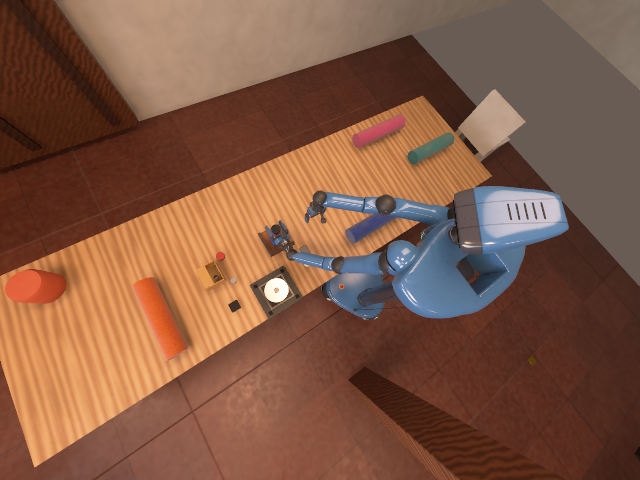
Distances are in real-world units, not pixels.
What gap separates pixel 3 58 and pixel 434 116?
3.375 meters

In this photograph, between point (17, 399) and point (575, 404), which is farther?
point (575, 404)

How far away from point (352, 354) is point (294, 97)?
3.120 metres

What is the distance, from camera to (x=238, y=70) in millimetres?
2840

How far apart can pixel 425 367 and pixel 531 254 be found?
77.57 inches

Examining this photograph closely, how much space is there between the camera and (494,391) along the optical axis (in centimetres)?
238.5

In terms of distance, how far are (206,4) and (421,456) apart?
3.606m

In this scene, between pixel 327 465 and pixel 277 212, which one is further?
pixel 327 465

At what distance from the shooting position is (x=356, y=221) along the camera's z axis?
1.881 meters

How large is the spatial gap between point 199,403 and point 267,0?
3.762m

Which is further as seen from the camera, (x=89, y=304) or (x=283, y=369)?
(x=283, y=369)

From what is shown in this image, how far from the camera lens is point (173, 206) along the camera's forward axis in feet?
5.578

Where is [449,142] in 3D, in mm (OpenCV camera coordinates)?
(1147, -864, 2151)

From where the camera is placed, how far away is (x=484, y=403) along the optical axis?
7.664ft

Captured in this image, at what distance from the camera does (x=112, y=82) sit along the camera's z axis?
225.3cm

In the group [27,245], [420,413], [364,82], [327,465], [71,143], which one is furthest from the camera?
[364,82]

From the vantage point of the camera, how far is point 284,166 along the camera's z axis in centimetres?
193.5

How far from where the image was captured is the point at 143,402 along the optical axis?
6.377 ft

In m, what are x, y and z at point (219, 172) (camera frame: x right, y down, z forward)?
(-1.102, -0.740, 2.663)

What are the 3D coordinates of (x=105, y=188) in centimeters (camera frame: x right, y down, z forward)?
(-214.0, -51.4, 242.2)

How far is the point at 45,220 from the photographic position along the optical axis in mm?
2248

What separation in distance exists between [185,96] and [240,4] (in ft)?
3.548

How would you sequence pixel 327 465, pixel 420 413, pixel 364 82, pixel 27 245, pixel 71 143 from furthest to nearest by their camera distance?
pixel 364 82 → pixel 71 143 → pixel 27 245 → pixel 327 465 → pixel 420 413
